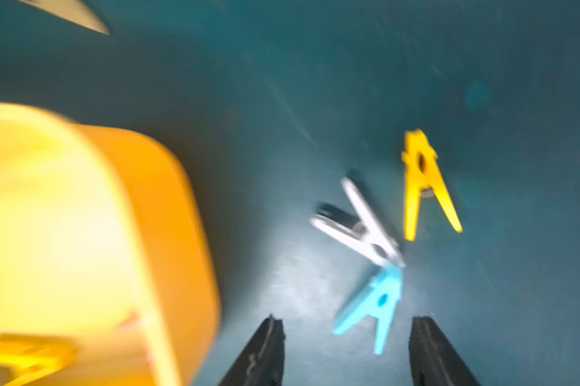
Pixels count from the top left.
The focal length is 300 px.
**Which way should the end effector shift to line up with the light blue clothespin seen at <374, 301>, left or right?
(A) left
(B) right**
(B)

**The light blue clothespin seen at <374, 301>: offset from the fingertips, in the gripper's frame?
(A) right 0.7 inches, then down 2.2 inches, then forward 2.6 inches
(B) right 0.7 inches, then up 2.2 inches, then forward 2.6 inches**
(A)

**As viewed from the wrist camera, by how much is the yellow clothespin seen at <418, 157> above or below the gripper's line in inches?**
up 0.7 inches

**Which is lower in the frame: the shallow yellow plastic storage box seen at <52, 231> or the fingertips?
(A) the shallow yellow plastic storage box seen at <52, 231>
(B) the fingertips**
(B)

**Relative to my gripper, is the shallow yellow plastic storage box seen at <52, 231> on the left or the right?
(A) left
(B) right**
(A)

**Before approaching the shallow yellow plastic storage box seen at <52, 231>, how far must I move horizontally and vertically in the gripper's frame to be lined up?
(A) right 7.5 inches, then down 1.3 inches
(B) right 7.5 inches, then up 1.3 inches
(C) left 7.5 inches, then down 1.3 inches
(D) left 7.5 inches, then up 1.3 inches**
(C)

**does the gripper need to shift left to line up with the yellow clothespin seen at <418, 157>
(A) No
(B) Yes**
(A)

